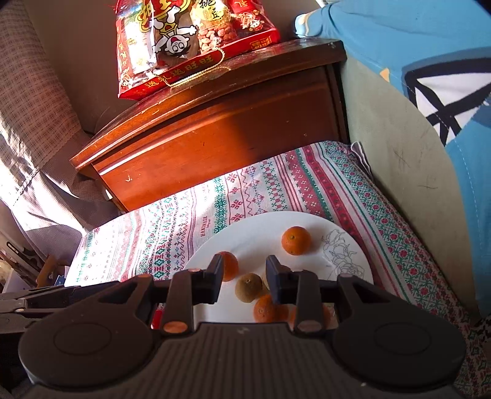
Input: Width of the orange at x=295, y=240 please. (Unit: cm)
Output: 3.0 cm
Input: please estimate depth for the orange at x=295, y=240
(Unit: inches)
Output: 8.5 in
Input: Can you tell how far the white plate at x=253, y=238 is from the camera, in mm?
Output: 264 mm
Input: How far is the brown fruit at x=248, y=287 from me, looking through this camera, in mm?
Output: 200 mm
